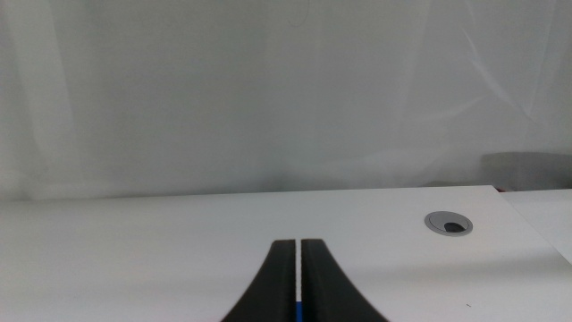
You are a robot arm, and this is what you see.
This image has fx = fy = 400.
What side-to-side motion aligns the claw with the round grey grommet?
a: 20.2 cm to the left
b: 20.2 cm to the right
b: 20.2 cm to the right
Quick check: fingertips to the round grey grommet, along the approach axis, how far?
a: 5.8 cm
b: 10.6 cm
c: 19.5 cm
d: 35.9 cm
d: 35.9 cm
